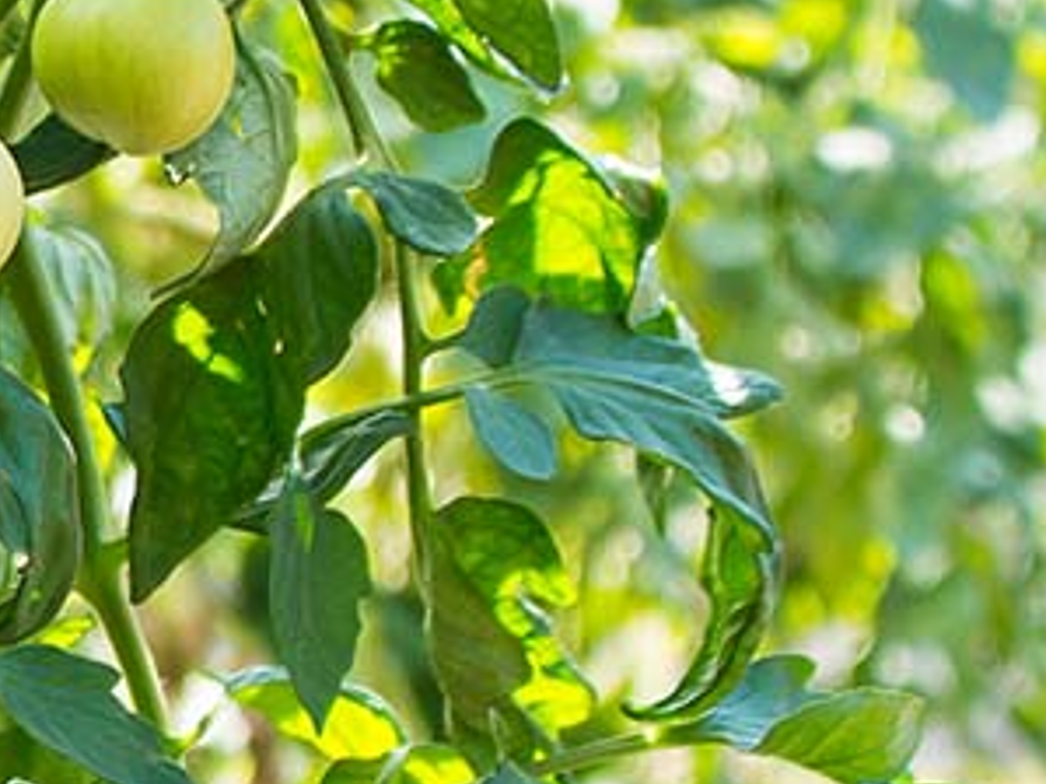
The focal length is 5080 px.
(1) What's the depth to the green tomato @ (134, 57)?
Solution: 103.4 cm.
